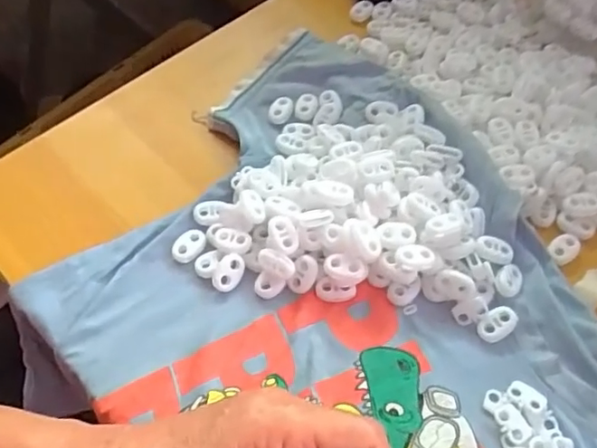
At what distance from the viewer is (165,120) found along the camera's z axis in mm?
397

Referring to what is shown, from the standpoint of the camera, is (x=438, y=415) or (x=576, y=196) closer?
(x=438, y=415)

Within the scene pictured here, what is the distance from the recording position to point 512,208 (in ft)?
1.040

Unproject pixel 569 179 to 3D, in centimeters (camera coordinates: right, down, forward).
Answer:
(16.6, -2.7, 33.9)

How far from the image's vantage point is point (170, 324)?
12.27 inches

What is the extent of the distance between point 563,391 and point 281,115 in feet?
0.792

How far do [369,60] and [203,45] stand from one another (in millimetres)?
132

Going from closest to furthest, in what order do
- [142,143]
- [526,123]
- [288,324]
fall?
[288,324]
[526,123]
[142,143]

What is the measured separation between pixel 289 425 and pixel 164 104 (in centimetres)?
26.5

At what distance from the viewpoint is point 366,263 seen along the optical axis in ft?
1.009

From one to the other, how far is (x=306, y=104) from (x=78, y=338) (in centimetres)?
20.8

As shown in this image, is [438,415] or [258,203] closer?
[438,415]

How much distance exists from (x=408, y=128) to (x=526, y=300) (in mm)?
129

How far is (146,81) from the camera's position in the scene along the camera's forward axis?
1.345 ft

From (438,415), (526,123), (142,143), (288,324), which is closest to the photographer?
(438,415)

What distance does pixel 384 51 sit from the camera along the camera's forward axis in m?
0.408

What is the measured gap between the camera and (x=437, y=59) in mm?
403

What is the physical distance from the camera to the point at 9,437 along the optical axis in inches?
8.84

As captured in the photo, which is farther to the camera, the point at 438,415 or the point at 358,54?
the point at 358,54

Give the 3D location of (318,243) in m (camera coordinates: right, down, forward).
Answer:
(0.012, 0.011, 0.315)

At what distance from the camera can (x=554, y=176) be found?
1.115 ft

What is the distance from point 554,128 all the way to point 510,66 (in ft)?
0.203

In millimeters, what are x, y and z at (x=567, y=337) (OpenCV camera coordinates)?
(144, 61, 295)
